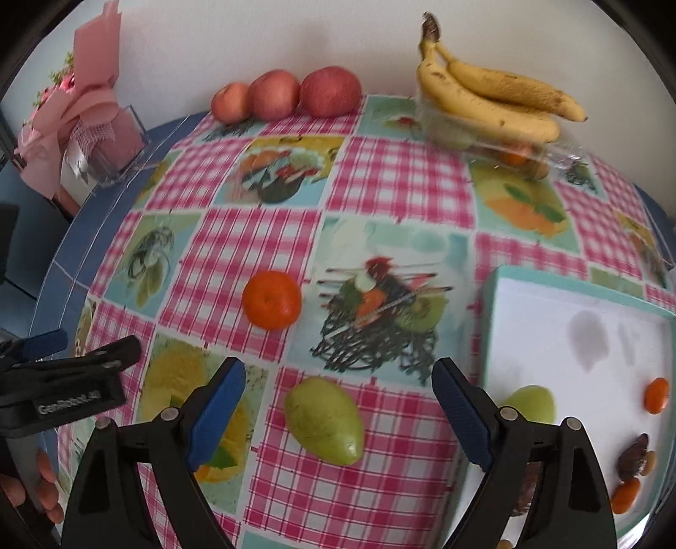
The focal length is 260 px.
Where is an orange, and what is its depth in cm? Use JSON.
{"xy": [271, 298], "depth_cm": 15.2}
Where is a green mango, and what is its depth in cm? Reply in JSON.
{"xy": [322, 416], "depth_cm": 11.7}
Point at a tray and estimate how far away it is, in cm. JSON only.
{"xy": [531, 321], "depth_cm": 14.7}
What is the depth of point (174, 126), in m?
0.37
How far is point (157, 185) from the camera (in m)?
0.27
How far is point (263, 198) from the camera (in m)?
0.22
